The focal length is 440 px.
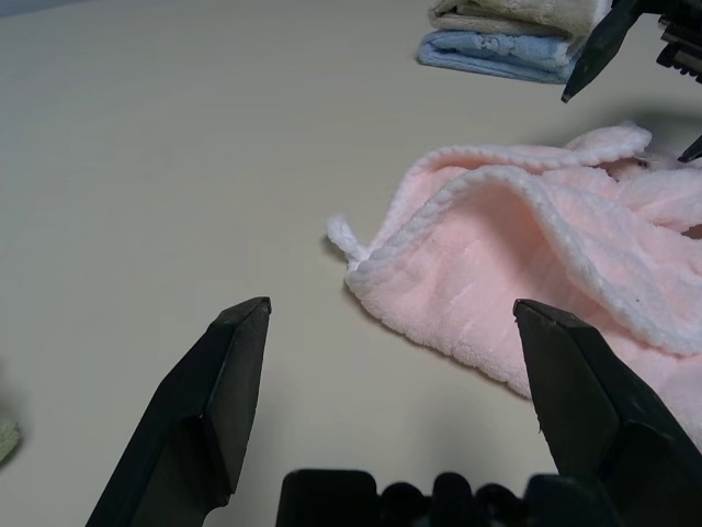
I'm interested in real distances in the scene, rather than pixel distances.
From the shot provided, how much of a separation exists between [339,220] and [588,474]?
0.666 feet

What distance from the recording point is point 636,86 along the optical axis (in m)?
0.437

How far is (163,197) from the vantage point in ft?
1.031

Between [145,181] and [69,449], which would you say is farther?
[145,181]

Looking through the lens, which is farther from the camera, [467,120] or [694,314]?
[467,120]

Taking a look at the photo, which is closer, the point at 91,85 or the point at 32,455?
the point at 32,455

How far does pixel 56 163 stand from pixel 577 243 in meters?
0.392

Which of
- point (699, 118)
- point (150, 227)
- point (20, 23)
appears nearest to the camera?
point (150, 227)

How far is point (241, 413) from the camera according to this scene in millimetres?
96

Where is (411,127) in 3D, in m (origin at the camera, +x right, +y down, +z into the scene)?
(0.054, -0.126, 0.383)

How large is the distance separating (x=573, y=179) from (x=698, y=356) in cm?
10.5

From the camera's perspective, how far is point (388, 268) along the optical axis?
0.718 ft

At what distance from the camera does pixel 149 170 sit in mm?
344

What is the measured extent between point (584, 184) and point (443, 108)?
213 mm

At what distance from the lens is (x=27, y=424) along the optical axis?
0.189 metres

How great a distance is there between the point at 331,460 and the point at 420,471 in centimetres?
3.5

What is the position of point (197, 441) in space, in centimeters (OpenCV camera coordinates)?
(-2.8, 3.1, 7.9)

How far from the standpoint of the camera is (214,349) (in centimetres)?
9.2

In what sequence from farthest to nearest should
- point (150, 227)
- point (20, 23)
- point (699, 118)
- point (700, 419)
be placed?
point (20, 23) → point (699, 118) → point (150, 227) → point (700, 419)

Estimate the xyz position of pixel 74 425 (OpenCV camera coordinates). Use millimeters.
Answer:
(-121, 68, 187)

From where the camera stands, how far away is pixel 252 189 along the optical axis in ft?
1.042

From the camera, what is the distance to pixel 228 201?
1.010ft

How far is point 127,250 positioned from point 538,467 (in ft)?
0.833
